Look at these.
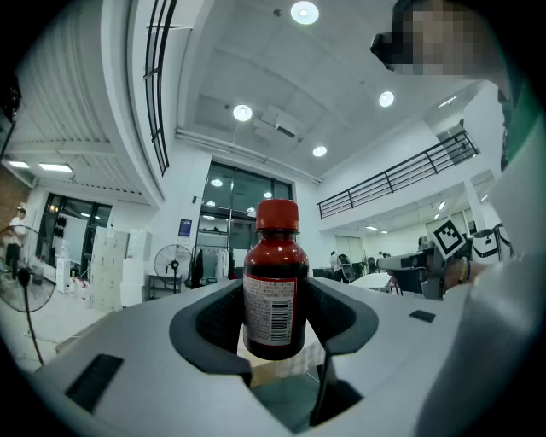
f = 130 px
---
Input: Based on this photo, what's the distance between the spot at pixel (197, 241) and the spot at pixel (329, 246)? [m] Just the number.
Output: 5.80
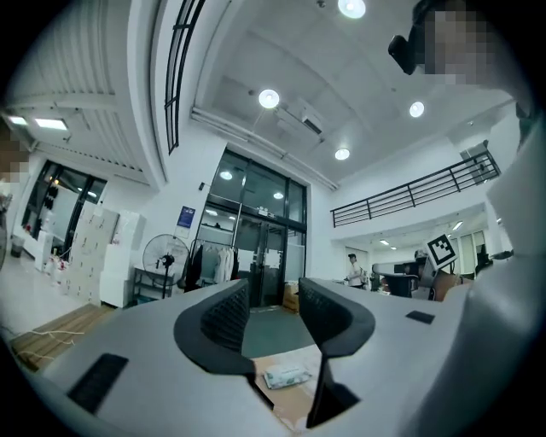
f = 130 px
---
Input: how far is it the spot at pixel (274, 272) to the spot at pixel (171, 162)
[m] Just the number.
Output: 4.35
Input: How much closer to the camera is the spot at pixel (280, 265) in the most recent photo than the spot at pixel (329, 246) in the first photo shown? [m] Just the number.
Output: 1.96
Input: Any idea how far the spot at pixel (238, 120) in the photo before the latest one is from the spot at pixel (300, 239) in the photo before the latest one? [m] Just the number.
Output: 5.37
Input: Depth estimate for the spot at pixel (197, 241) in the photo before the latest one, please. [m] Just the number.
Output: 3.50
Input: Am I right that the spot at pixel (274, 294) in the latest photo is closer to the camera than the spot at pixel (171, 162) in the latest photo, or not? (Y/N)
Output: N
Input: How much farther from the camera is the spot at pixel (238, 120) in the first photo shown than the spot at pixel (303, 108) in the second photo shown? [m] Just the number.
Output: 0.97
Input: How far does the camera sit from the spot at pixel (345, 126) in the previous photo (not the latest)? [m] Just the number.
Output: 4.44
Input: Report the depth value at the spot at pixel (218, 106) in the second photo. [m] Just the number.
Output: 3.66
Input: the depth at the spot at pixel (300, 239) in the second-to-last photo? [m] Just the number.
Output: 5.20
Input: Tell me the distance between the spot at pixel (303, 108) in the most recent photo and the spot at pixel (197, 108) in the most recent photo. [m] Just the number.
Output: 3.21
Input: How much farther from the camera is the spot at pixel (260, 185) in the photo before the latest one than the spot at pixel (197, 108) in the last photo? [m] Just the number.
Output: 2.66
